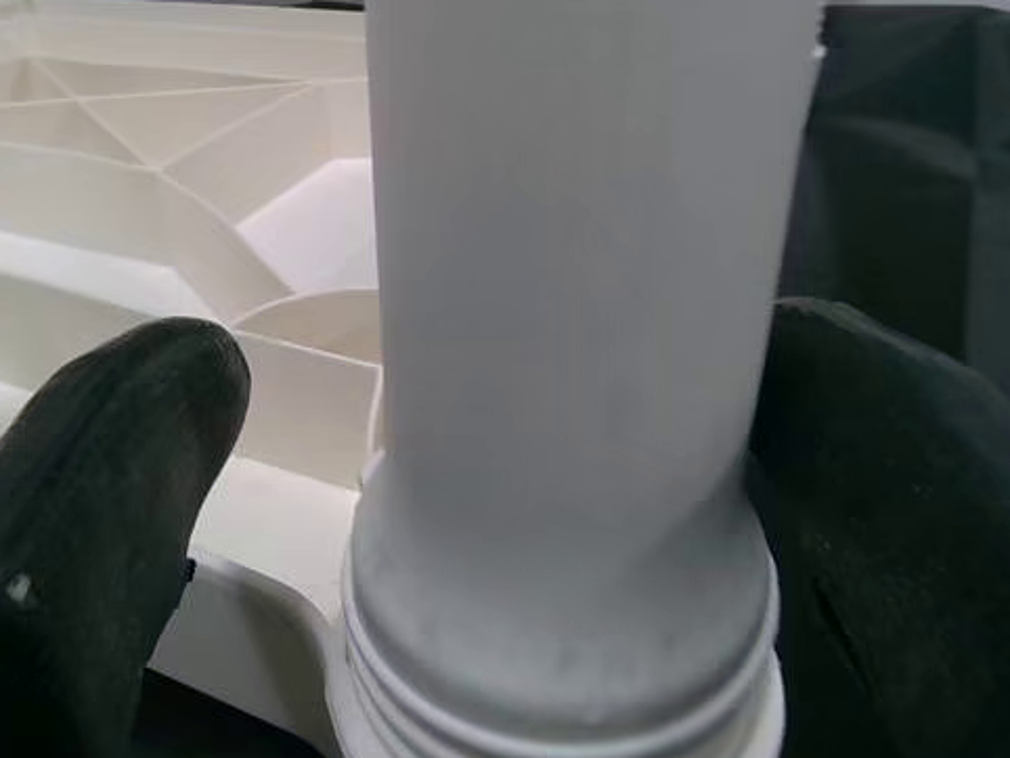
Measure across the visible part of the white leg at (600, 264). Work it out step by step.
True span: about 3.4 cm
Edge pixels: (380, 259), (776, 269)
Span in pixels = sqrt((776 - 380)^2 + (269 - 259)^2) = 396 px
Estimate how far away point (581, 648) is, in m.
0.074
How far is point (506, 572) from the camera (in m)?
0.074
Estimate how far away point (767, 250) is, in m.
0.069
